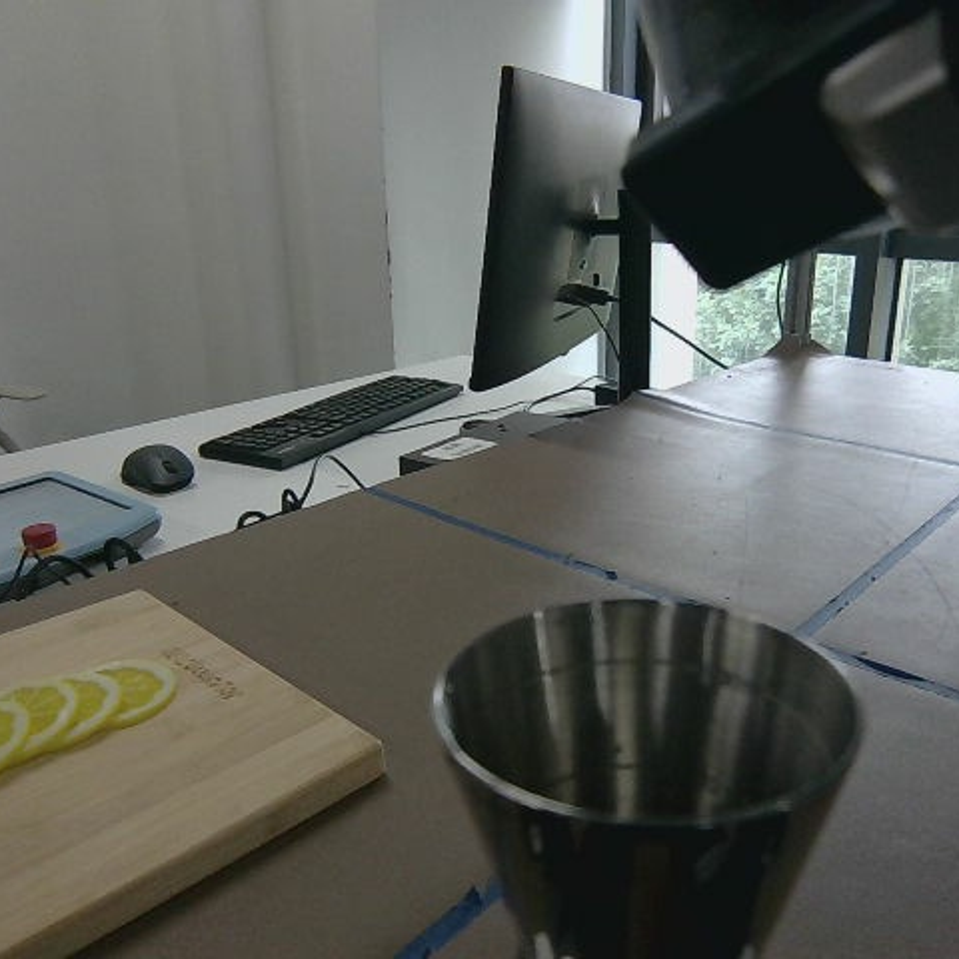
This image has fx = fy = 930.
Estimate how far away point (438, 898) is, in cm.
35.9
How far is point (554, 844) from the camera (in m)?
0.135
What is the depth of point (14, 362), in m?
2.354
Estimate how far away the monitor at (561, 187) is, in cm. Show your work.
Actual size ≈ 31.2 cm
Edges: (543, 365), (572, 85)
Apparent size = √((572 - 543)² + (365 - 85)²) = 281 px
Distance = focal length · actual size / apparent size = 930 · 31.2 / 281 = 103.3 cm
